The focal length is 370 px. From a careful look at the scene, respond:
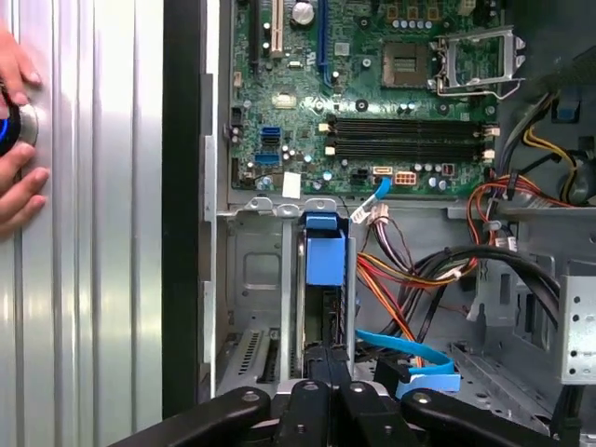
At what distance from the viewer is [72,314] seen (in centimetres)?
36.4

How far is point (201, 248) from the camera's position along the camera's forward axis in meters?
0.190

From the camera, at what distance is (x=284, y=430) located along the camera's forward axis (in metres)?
0.089

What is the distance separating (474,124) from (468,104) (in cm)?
2.0

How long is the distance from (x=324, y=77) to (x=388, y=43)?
0.220 ft

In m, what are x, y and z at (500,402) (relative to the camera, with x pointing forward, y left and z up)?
(0.255, -0.142, -0.122)

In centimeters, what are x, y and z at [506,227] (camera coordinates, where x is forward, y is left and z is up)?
(30.9, -17.6, 0.0)

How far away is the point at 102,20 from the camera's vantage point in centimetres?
35.3

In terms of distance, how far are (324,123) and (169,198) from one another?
0.638ft

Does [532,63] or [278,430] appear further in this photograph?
[532,63]

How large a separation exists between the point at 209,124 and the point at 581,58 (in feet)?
0.849

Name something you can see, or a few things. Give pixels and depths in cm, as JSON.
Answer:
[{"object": "blue-framed grey-metal disk", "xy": [324, 259], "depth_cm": 20.4}]

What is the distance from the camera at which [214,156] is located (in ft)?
0.627

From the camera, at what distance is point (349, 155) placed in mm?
334

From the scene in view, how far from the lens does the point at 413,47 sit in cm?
33.3

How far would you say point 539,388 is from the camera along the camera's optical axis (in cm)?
27.1

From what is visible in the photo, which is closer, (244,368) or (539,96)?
(244,368)

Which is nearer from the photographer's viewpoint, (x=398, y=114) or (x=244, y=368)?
(x=244, y=368)
